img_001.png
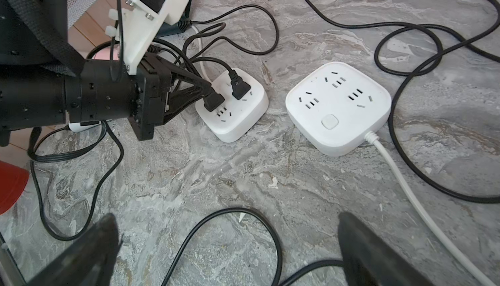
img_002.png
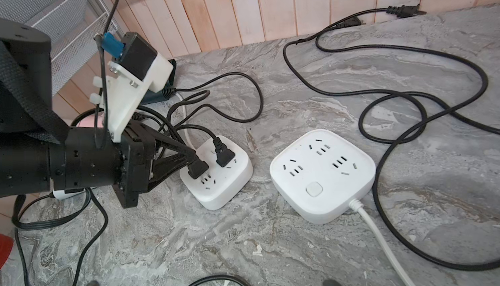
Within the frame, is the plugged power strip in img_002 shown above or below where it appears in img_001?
Below
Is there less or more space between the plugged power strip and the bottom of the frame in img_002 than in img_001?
Less
